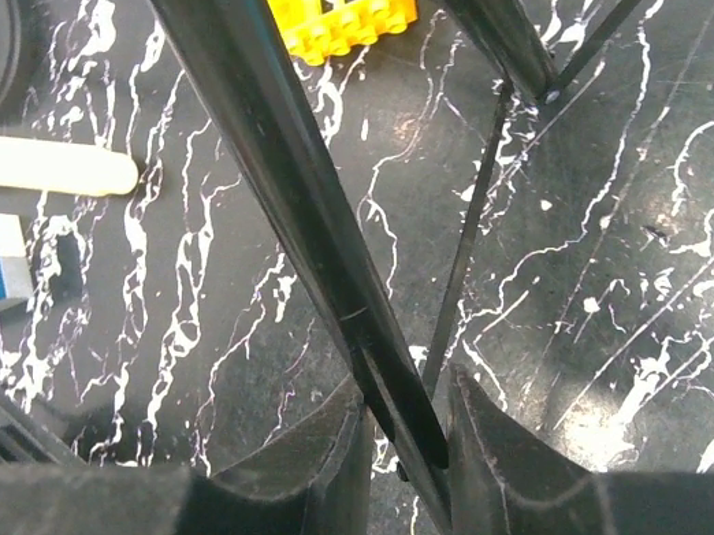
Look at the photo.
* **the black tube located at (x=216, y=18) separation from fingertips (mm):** 104
